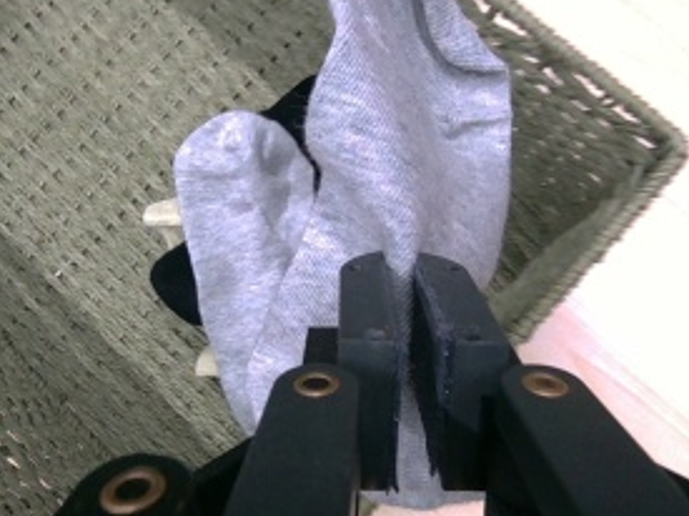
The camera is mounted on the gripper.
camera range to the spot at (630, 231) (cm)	29
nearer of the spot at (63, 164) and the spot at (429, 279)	spot at (429, 279)
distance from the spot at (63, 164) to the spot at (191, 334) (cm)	13
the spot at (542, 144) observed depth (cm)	24
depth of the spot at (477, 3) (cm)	20
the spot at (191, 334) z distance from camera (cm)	29
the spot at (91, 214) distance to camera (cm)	31
